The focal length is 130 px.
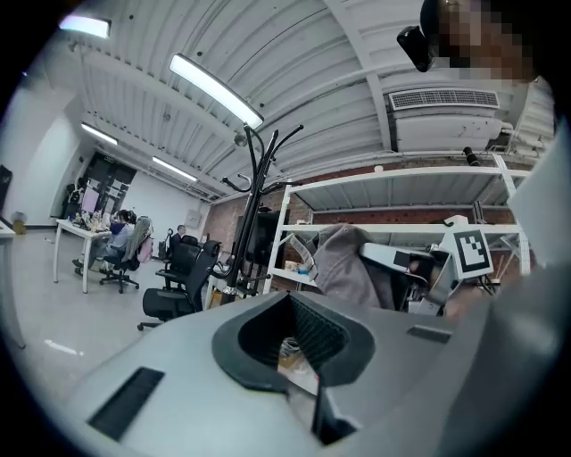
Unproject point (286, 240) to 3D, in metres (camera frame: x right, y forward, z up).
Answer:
(0.005, 1.404, -0.143)

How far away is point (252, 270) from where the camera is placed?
1955mm

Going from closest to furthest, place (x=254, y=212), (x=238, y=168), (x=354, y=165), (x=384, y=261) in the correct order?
(x=384, y=261) → (x=254, y=212) → (x=354, y=165) → (x=238, y=168)

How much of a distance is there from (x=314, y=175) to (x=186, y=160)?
317.1cm

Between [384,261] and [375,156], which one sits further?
[375,156]

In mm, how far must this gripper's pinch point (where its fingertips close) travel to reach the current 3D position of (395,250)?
148

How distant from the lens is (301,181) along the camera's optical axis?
93.41 inches

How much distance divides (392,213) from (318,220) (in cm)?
91.6

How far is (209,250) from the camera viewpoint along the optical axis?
123.4cm

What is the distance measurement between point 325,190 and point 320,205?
0.381 metres

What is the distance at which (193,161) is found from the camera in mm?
2762

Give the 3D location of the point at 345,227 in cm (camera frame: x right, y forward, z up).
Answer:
(9.0, 19.4, 0.0)

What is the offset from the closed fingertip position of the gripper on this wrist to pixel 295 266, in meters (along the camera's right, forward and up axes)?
(0.082, 1.144, -0.325)

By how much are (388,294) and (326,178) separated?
6.954ft

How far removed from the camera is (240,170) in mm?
2932

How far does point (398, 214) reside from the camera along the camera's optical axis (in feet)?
4.004

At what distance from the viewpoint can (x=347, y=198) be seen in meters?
1.331

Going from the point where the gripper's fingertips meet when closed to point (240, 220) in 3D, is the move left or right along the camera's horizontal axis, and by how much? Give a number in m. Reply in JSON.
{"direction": "left", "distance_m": 0.798}

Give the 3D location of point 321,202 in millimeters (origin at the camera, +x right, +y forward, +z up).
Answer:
(419, 1558, 296)

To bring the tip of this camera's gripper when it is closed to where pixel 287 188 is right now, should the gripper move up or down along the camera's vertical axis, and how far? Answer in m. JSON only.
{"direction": "up", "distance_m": 0.473}

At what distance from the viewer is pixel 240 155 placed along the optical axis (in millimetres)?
2455

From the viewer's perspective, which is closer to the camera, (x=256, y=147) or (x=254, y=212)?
(x=254, y=212)

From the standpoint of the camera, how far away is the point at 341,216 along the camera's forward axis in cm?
164.4

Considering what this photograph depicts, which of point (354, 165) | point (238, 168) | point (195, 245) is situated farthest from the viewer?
point (238, 168)

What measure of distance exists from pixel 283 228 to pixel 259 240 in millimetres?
665

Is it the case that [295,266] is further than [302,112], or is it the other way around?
[302,112]

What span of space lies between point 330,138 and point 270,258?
1853 mm
